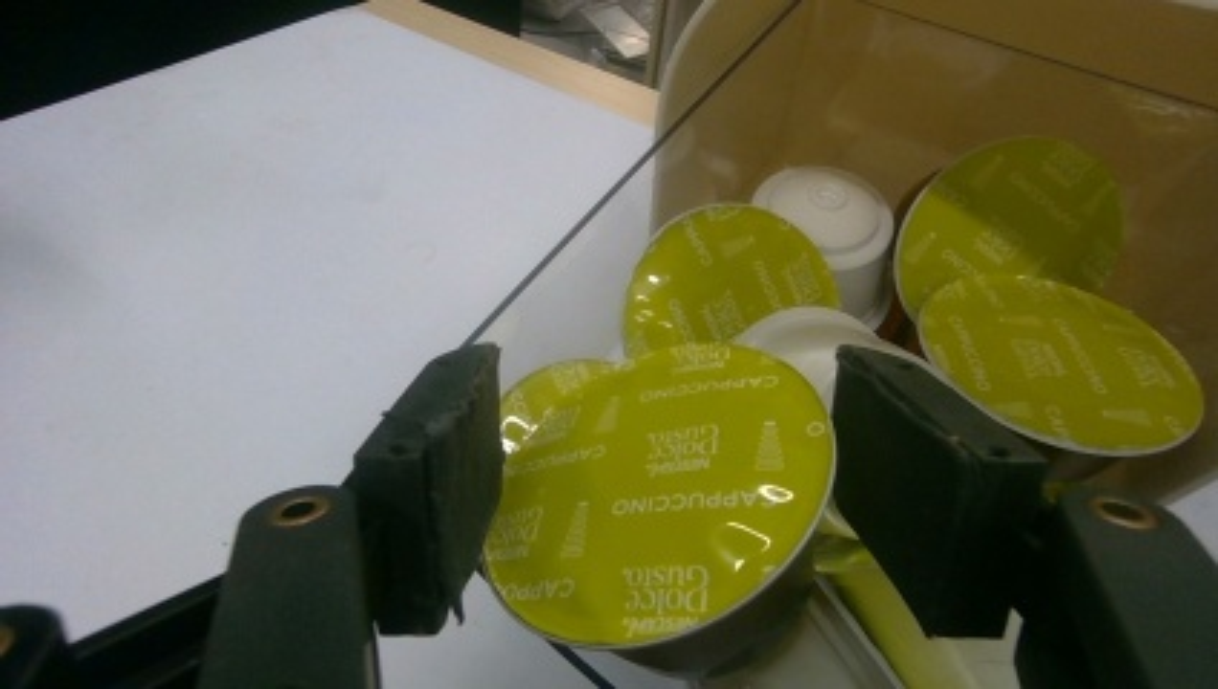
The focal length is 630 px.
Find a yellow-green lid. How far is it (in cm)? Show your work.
Position in the image: (662, 503)
Edge pixels: (487, 573), (828, 421)
Size in the image = √((828 − 487)² + (573 − 421)²) = 373 px
Physical size ≈ 4.4 cm
Depth = focal length × physical size / size in the image = 630 × 4.4 / 373 = 7.4 cm
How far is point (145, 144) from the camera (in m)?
0.390
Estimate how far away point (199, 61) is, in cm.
46.3
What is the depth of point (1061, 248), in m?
0.149
